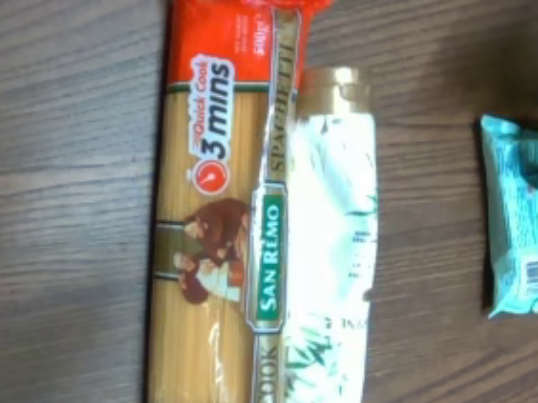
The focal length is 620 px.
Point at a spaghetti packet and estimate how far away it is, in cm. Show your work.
Location: (241, 29)
Opposite edges: (154, 246), (285, 257)
Size in the image = √((285 − 154)² + (257 − 246)²) = 131 px
Real size ≈ 7.2 cm
Distance from the camera = focal length × real size ÷ size in the image = 620 × 7.2 ÷ 131 = 34.1 cm
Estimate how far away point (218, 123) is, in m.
0.337
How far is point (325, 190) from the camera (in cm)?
34.8
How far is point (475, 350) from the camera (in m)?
0.419
